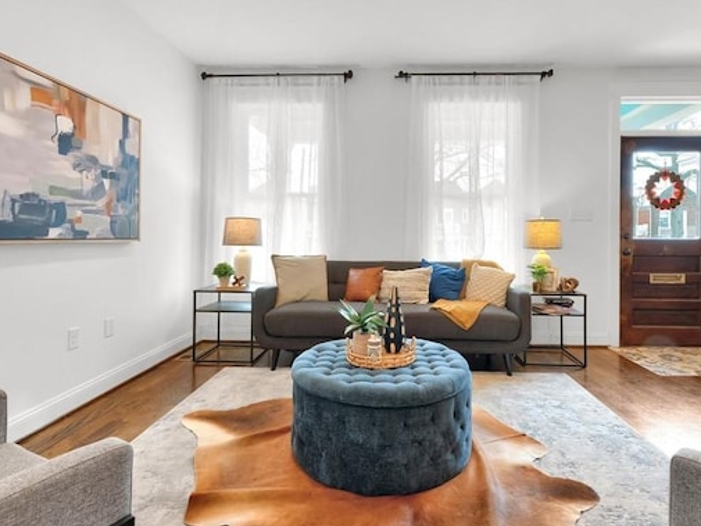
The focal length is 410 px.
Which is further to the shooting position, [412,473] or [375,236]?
[375,236]

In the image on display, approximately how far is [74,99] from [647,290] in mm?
5166

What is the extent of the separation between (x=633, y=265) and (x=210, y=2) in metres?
4.57

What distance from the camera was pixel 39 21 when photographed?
8.05 ft

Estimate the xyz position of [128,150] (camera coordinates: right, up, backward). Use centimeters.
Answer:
(-167, 87, -322)

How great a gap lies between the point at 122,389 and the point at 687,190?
5458mm

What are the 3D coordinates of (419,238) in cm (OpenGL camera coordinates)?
(73, 27, -421)

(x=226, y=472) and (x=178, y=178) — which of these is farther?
(x=178, y=178)

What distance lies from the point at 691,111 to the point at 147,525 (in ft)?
18.3

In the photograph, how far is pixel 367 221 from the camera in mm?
4338

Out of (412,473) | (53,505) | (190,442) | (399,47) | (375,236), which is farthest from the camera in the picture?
(375,236)

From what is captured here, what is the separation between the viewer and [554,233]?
364 cm

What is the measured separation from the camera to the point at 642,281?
13.3 feet

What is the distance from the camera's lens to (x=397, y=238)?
4299mm

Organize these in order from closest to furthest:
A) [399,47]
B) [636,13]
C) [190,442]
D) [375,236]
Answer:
[190,442]
[636,13]
[399,47]
[375,236]

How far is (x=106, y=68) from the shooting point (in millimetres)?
2992

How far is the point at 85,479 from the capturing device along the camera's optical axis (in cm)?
108

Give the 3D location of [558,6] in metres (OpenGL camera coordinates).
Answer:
(1.58, 1.95, -2.86)

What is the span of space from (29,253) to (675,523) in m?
3.07

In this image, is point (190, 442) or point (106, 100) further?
point (106, 100)

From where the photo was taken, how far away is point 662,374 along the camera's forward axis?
3.26 meters

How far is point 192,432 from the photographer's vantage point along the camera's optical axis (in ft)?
7.96

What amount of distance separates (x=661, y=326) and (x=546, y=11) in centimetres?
331
